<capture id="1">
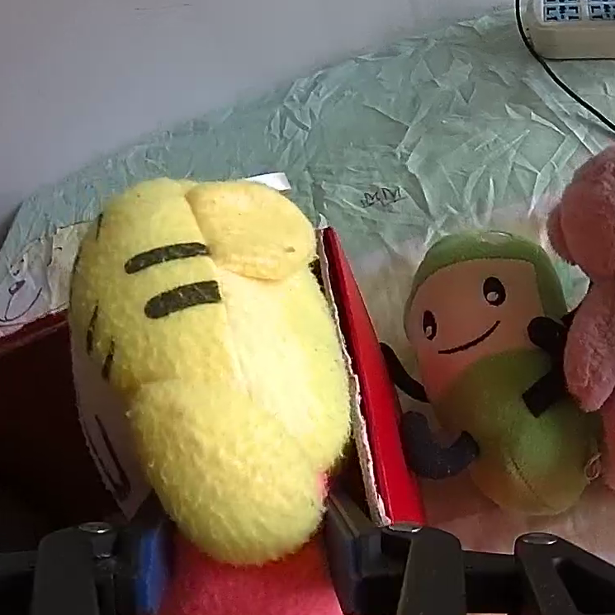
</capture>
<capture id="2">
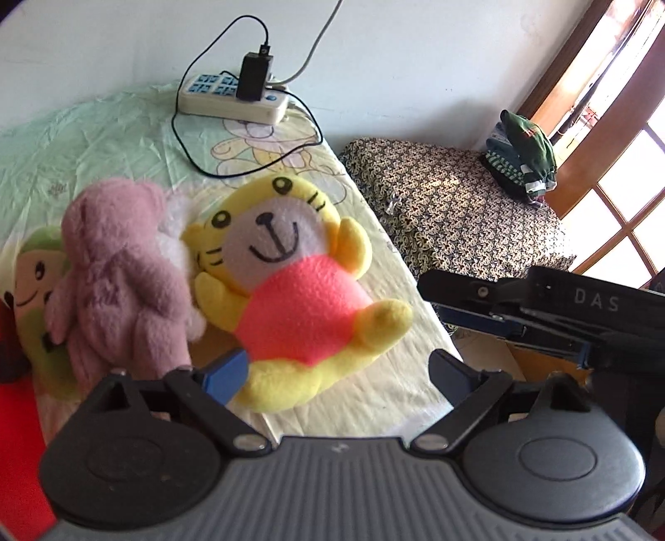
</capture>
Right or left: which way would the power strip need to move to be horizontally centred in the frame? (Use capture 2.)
right
